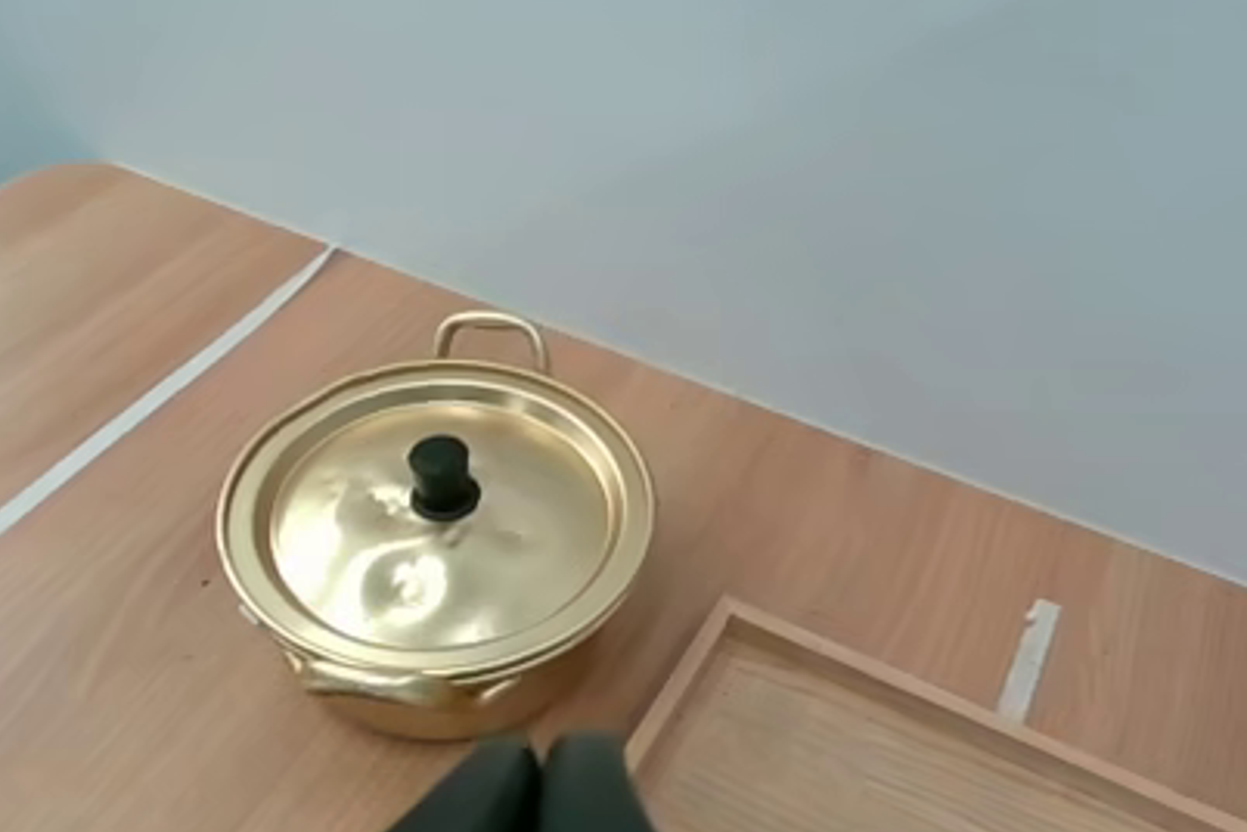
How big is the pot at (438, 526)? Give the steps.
Actual span ≈ 16.5 cm
Edges: (329, 389), (565, 685)
Span in the image = sqrt((565 - 329)^2 + (685 - 389)^2) = 379 px
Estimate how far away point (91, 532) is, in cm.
55.0
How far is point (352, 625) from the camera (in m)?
0.44
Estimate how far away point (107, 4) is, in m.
0.68
